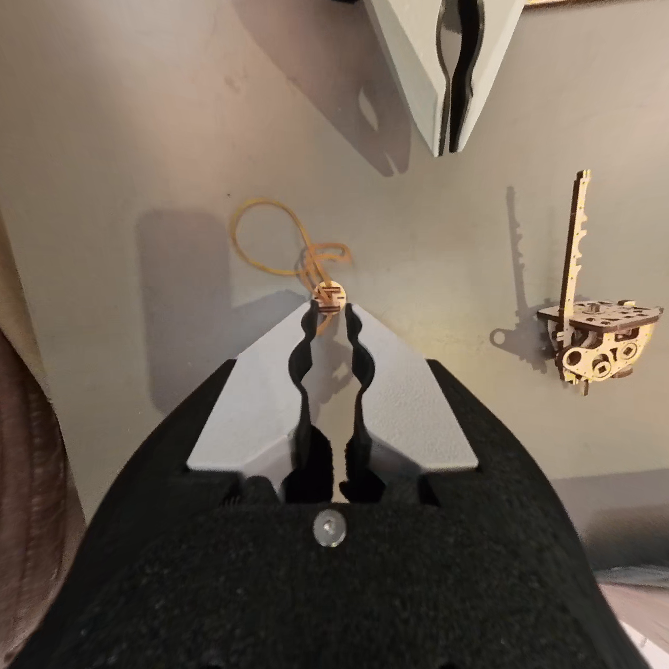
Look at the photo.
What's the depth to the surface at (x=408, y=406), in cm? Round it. 8
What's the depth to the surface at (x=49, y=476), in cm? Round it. 23
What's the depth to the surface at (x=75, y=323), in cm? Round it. 17
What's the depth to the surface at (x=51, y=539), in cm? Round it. 23
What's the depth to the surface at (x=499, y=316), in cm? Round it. 18
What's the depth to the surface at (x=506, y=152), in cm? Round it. 17
